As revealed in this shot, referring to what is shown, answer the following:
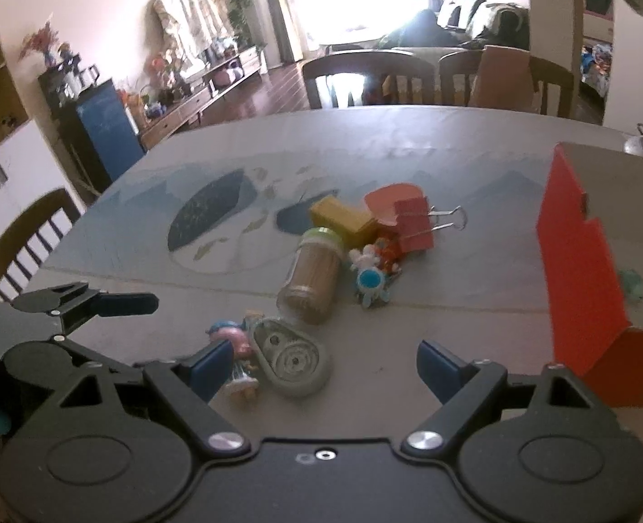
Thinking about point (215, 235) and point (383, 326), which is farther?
point (215, 235)

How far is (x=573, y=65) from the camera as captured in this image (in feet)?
4.54

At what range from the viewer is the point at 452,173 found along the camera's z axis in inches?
16.50

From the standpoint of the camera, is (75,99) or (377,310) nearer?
(377,310)

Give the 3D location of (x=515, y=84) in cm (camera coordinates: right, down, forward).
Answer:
(59.7, -55.2, 81.5)

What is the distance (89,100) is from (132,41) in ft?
3.89

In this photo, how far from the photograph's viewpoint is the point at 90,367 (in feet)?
0.25

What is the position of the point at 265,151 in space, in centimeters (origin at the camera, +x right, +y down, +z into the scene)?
(-9.9, -19.4, 56.9)

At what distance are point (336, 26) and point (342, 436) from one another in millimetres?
5143

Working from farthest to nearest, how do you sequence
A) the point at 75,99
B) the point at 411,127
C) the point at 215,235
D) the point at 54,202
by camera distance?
1. the point at 75,99
2. the point at 54,202
3. the point at 411,127
4. the point at 215,235

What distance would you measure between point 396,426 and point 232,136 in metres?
0.63

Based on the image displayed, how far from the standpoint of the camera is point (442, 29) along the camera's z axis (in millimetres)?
1848

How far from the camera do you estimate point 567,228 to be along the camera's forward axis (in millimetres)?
222

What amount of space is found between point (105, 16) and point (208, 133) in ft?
9.59

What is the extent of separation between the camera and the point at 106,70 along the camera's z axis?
7.224 feet

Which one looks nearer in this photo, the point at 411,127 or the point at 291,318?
the point at 291,318

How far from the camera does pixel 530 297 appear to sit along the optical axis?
265 mm

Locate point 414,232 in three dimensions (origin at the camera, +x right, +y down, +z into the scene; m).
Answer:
(0.089, -0.028, 0.315)

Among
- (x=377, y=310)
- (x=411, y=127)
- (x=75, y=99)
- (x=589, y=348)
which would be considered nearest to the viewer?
(x=589, y=348)

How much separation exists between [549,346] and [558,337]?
0.043ft

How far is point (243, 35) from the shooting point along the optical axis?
3.81 metres

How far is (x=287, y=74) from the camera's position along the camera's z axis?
4095 millimetres

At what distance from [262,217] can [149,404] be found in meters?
0.36
